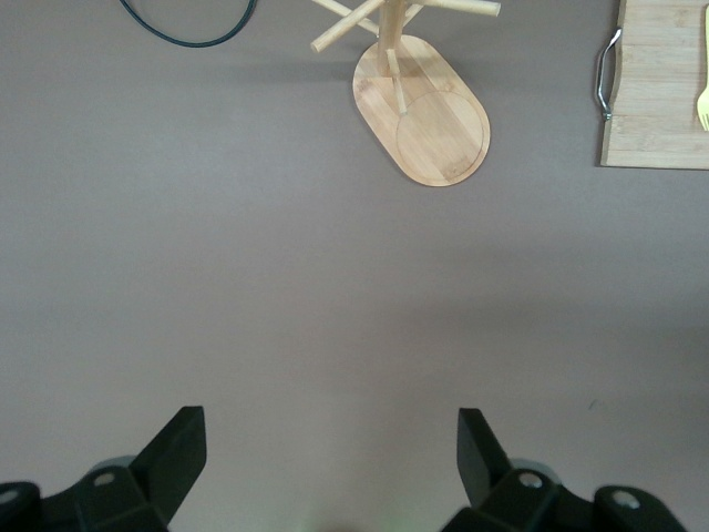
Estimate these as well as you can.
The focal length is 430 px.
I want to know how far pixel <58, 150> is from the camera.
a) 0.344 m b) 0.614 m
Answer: b
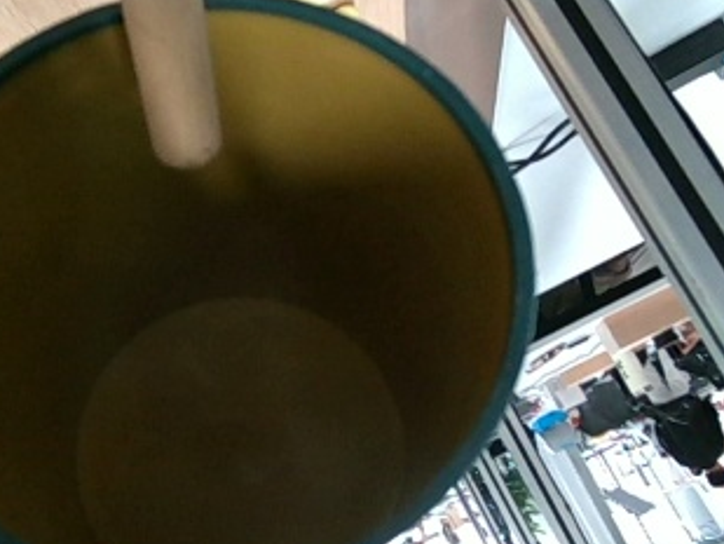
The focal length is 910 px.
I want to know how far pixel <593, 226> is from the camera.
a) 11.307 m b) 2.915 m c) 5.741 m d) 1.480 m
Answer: d
